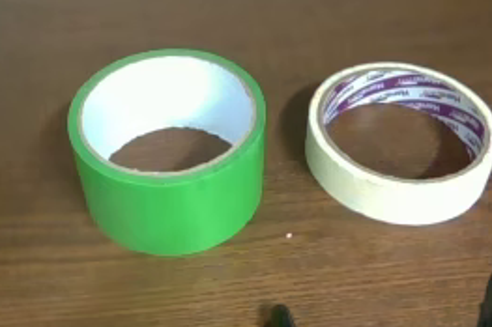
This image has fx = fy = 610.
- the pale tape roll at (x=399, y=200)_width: 85 millimetres
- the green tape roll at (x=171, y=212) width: 81 millimetres
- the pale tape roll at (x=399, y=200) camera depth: 273 millimetres
